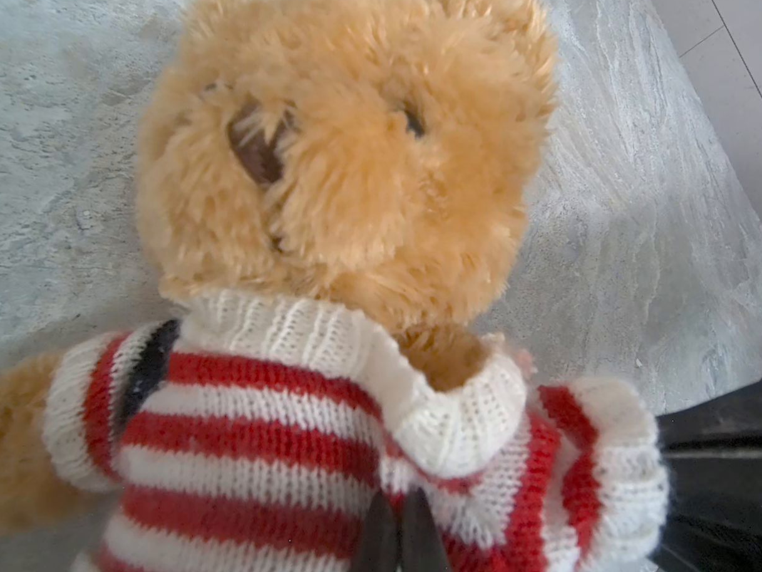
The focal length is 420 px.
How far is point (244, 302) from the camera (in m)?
0.100
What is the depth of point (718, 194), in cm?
50.6
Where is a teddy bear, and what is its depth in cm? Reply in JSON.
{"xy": [345, 123], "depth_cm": 9.9}
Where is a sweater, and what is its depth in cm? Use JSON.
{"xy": [249, 412], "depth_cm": 9.1}
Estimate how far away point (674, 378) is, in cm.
33.8
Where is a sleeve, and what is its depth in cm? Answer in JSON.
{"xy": [111, 370], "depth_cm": 11.2}
